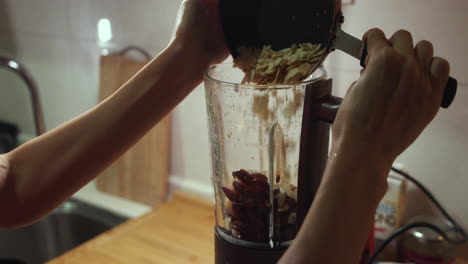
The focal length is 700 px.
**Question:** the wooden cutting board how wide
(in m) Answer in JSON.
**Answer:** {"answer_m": 0.19}

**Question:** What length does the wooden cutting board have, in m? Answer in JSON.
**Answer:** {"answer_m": 0.35}

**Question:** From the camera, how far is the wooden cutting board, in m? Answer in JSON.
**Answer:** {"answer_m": 1.61}

